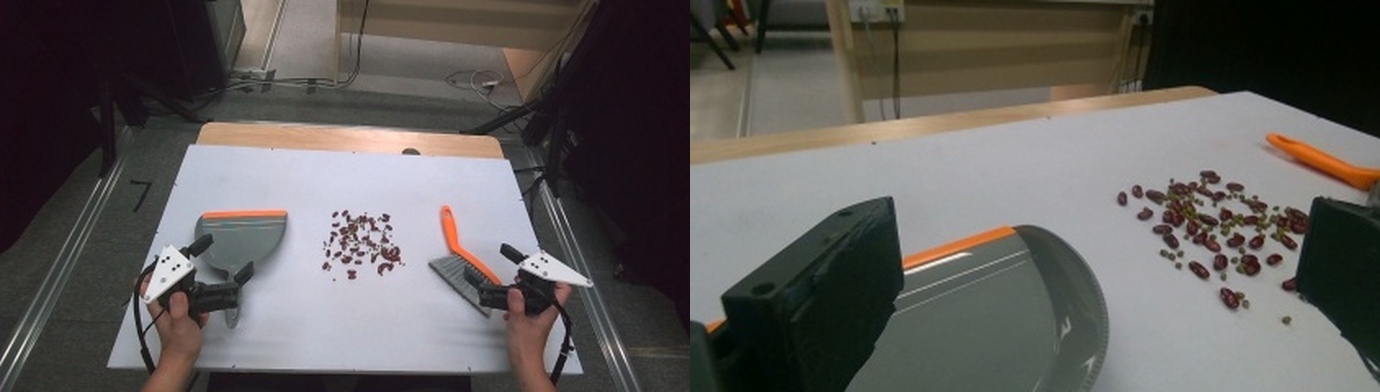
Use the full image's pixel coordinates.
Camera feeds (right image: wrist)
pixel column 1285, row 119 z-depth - 57.2 cm
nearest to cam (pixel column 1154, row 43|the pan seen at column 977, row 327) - The pan seen at column 977, row 327
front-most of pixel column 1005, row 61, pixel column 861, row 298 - Pixel column 861, row 298
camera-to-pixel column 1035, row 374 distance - 19.3 cm
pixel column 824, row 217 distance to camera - 29.3 cm
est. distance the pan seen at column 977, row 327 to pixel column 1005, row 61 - 154.3 cm
